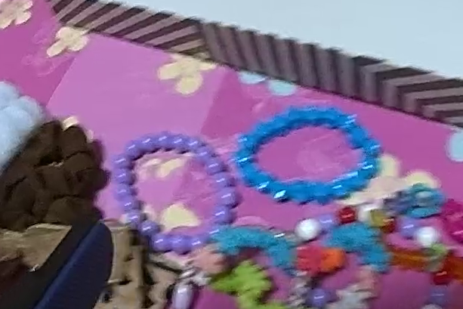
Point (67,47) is 0.000 meters above the bed.
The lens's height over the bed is 0.196 meters.
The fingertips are 0.073 meters off the bed.
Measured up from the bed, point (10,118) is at 0.031 meters.
